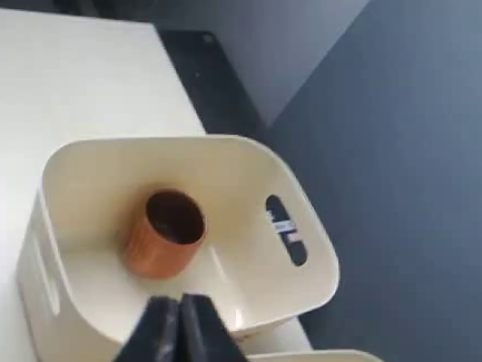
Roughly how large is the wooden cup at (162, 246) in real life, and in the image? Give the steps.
Actual span ≈ 9.0 cm
Opposite edges: (152, 277), (181, 192)
Span in the image = sqrt((181 - 152)^2 + (277 - 192)^2) = 90 px
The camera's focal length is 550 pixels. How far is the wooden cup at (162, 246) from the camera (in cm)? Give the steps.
Depth = focal length * actual span / span in the image = 550 * 9.0 / 90 = 55.0 cm
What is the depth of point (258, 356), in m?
0.384
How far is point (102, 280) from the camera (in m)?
0.530
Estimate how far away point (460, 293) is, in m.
0.760
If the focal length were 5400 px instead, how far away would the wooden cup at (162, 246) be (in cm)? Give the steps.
Depth = focal length * actual span / span in the image = 5400 * 9.0 / 90 = 540.0 cm
